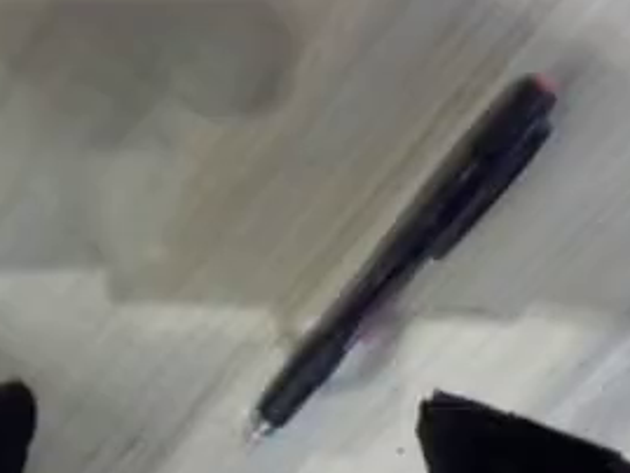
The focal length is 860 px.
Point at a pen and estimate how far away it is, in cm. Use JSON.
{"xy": [502, 141], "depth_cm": 23.2}
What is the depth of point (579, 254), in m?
0.256
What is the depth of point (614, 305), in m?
0.263
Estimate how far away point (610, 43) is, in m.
0.226
